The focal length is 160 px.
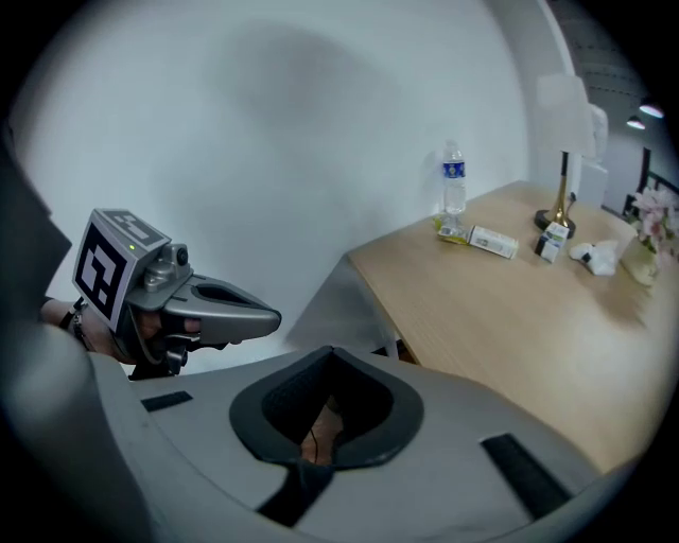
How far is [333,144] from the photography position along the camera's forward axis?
320mm

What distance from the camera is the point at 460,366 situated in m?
0.155

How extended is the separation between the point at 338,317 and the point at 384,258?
32.6 cm

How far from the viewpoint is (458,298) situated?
9.00 inches

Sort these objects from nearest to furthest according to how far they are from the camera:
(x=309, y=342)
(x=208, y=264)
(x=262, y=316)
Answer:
(x=262, y=316), (x=208, y=264), (x=309, y=342)

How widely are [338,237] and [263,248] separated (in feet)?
0.685

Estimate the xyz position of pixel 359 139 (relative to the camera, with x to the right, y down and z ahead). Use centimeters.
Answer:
(5.2, -31.7, 32.3)

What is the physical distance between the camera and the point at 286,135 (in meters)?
0.287

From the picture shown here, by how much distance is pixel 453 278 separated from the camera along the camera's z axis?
262 millimetres

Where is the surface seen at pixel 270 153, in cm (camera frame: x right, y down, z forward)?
(-15.3, -26.5, 29.9)

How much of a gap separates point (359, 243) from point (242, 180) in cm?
34.9

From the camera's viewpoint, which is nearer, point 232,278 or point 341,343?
point 232,278

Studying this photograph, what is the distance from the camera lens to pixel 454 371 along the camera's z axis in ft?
0.507

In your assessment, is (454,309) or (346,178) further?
(346,178)

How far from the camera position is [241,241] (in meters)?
0.381

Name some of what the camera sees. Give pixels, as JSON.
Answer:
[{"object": "packet", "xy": [494, 240]}]

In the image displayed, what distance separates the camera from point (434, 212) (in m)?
0.470

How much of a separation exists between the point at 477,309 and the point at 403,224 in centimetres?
33.6
